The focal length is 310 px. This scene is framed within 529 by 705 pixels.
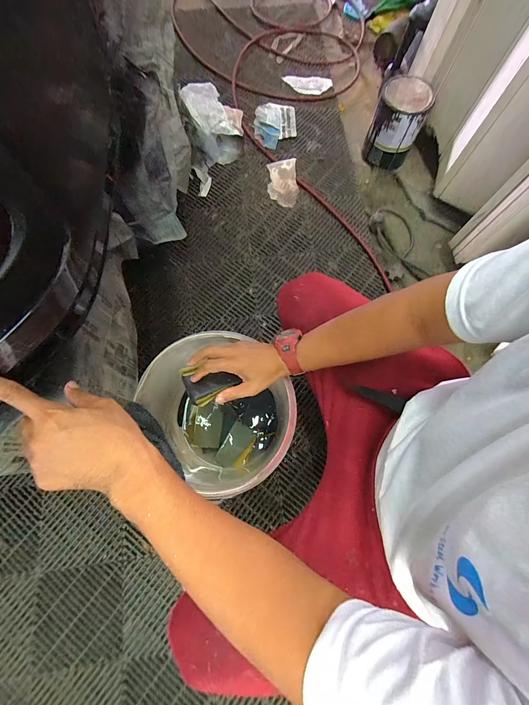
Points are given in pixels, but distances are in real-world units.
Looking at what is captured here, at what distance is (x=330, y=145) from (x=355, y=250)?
1.433ft

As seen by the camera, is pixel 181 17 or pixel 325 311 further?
pixel 181 17

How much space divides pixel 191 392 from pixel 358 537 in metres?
0.34

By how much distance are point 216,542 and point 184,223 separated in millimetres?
957

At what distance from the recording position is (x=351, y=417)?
0.51 meters

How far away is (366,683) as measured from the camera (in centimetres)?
20.4

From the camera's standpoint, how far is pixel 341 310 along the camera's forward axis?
1.833 ft

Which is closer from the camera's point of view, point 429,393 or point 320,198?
point 429,393

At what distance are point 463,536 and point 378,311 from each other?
0.26 meters

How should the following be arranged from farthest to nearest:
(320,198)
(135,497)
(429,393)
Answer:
(320,198), (429,393), (135,497)

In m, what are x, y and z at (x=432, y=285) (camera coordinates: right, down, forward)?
(0.208, -0.083, 0.381)

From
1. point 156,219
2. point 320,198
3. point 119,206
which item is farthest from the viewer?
point 320,198

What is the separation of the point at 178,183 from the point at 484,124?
774 mm

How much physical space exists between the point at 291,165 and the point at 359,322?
85.7cm

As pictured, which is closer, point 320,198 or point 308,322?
point 308,322

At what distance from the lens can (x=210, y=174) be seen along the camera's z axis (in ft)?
3.51

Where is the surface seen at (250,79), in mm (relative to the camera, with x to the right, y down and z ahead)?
(-51, -1031, 1165)

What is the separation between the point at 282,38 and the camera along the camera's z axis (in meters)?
1.27

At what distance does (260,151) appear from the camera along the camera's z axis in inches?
42.52

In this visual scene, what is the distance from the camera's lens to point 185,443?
2.502 ft

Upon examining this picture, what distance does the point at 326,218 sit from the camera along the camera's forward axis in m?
1.03

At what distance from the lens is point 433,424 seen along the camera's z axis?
0.37m

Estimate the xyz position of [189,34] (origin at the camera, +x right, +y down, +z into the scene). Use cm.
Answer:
(-32.3, -136.9, 132.7)
